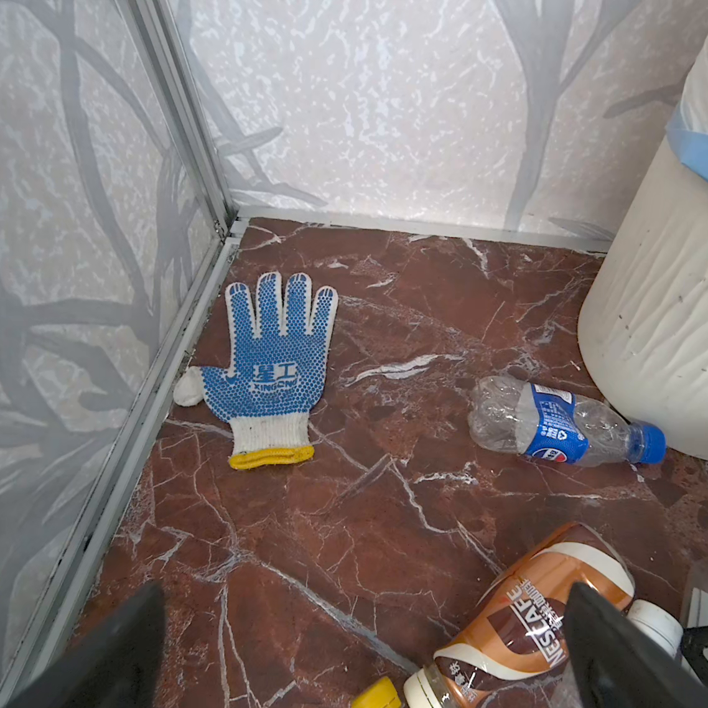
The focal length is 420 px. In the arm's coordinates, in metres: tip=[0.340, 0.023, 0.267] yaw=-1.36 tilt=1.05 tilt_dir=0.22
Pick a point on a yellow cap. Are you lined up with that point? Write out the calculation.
Yellow cap: pixel (375, 703)
Where the gripper would land, going straight down: (368, 653)
Offset right in the picture: about 0.005 m
Offset up in the picture: about -0.026 m
Picture right, in the arm's axes = (cos(yaw), sin(yaw)) = (cos(-1.36), sin(-1.36)) = (0.209, -0.978)
Picture up, in the arm's axes = (-sin(yaw), cos(yaw)) = (0.978, 0.209)
Move = offset right * picture right + offset up * picture up = 0.005 * (0.209, -0.978) + (-0.026) * (0.978, 0.209) = (-0.024, -0.010) m
Target = tip + move = (0.340, 0.023) + (-0.024, -0.010) = (0.316, 0.013) m
Length of the move = sqrt((-0.024)^2 + (-0.010)^2) = 0.026 m
Lined up (within 0.02 m)? 0.026 >= 0.02, so no
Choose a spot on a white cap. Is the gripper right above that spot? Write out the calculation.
White cap: pixel (645, 610)
Where the gripper would land, going straight down: (368, 653)
Offset right in the picture: about 0.186 m
Offset up in the picture: about 0.018 m
Picture right, in the arm's axes = (cos(yaw), sin(yaw)) = (cos(-1.36), sin(-1.36)) = (0.209, -0.978)
Picture up, in the arm's axes = (-sin(yaw), cos(yaw)) = (0.978, 0.209)
Move = offset right * picture right + offset up * picture up = 0.186 * (0.209, -0.978) + 0.018 * (0.978, 0.209) = (0.056, -0.178) m
Target = tip + move = (0.340, 0.023) + (0.056, -0.178) = (0.396, -0.155) m
Length of the move = sqrt(0.056^2 + (-0.178)^2) = 0.187 m
Lined up (within 0.02 m)? 0.187 >= 0.02, so no
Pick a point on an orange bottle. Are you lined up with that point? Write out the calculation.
Orange bottle: pixel (508, 646)
Where the gripper would land, going straight down: (368, 653)
Offset right in the picture: about 0.090 m
Offset up in the picture: about 0.001 m
Picture right, in the arm's axes = (cos(yaw), sin(yaw)) = (cos(-1.36), sin(-1.36)) = (0.209, -0.978)
Picture up, in the arm's axes = (-sin(yaw), cos(yaw)) = (0.978, 0.209)
Move = offset right * picture right + offset up * picture up = 0.090 * (0.209, -0.978) + 0.001 * (0.978, 0.209) = (0.020, -0.088) m
Target = tip + move = (0.340, 0.023) + (0.020, -0.088) = (0.360, -0.065) m
Length of the move = sqrt(0.020^2 + (-0.088)^2) = 0.090 m
Lined up (within 0.02 m)? 0.090 >= 0.02, so no
